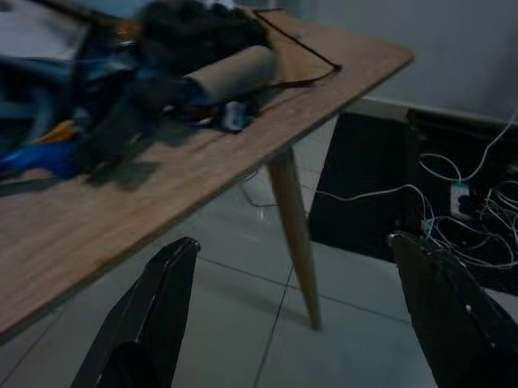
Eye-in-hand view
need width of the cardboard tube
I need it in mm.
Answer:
30
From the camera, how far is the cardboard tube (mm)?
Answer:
258
